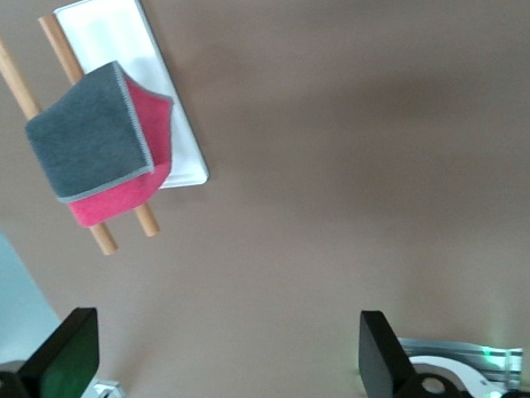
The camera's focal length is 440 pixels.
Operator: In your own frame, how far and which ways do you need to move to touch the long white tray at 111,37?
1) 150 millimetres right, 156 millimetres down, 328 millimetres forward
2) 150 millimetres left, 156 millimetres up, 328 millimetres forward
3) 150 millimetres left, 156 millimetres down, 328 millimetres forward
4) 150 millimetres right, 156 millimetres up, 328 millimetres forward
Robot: 2) 150 millimetres left, 156 millimetres up, 328 millimetres forward
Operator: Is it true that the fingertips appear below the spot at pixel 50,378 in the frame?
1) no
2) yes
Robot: 1) no
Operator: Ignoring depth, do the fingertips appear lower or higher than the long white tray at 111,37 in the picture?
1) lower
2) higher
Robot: 1) lower
